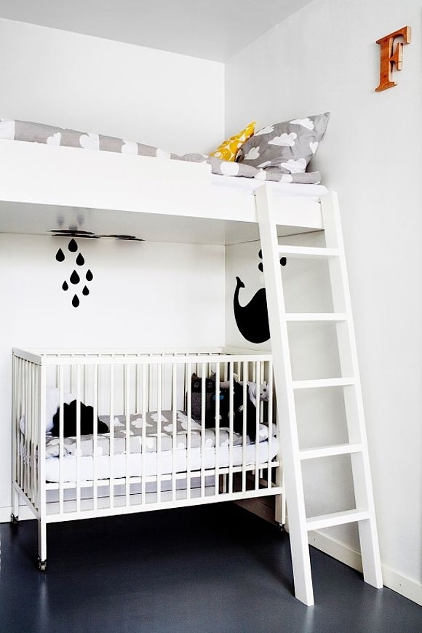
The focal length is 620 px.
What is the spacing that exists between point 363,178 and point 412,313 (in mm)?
628

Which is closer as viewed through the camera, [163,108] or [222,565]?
[222,565]

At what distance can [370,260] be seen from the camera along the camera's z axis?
256 cm

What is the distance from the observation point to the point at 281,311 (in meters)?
2.45

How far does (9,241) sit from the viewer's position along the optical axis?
3.25 metres

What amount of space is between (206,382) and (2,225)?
50.9 inches

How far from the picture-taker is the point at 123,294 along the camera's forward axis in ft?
11.4

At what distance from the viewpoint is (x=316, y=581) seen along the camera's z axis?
2.49 m

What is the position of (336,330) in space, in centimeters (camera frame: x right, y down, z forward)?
(54, 6, 269)

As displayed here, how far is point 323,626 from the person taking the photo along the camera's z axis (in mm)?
2125

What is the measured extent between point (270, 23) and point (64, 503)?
104 inches

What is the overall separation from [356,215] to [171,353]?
135 cm

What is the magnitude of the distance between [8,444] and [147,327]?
97cm

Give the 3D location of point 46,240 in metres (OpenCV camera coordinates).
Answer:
(-0.88, -0.41, 3.32)

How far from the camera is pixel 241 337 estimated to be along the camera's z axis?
3.57 metres

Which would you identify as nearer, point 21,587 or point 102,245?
point 21,587

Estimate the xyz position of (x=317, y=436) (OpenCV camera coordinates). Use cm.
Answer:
(50, 56, 292)

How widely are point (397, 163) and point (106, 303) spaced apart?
174 cm

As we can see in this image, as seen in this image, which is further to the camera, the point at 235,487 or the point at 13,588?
the point at 235,487

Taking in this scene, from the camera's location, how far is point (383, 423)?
2.51 meters

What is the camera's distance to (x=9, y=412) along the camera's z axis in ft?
10.6
